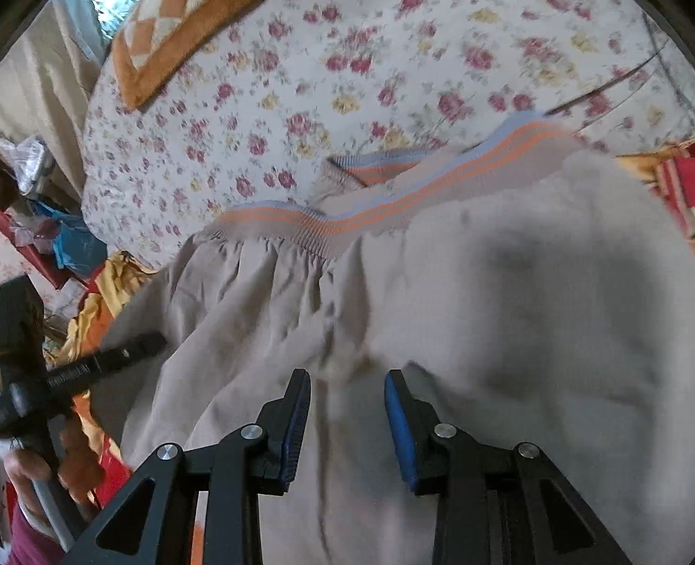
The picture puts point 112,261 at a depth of 53.2 cm.
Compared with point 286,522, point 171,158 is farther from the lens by 30.6 cm.
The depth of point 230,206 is 36.5 cm.
